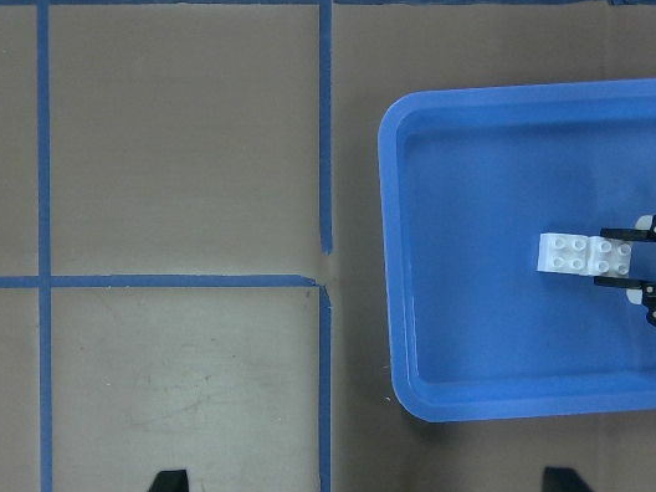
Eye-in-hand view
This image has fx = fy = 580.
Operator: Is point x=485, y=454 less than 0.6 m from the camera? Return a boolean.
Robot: True
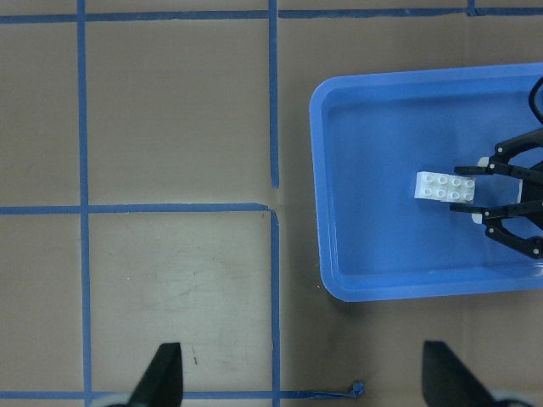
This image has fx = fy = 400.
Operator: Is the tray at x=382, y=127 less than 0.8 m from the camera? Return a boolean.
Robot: True
